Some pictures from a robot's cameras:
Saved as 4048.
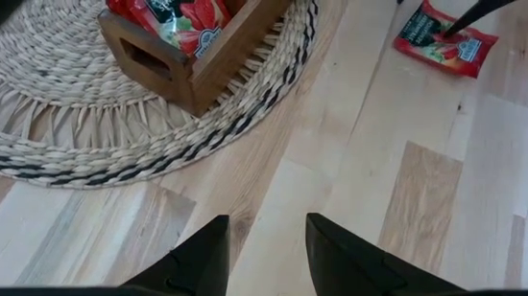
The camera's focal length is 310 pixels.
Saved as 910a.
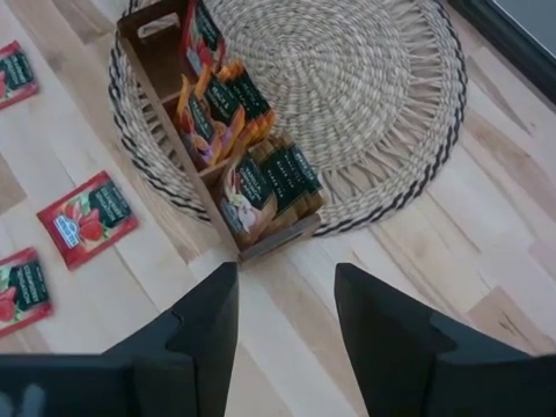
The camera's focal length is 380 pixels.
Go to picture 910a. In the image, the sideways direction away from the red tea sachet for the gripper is right.
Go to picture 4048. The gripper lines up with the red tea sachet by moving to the right.
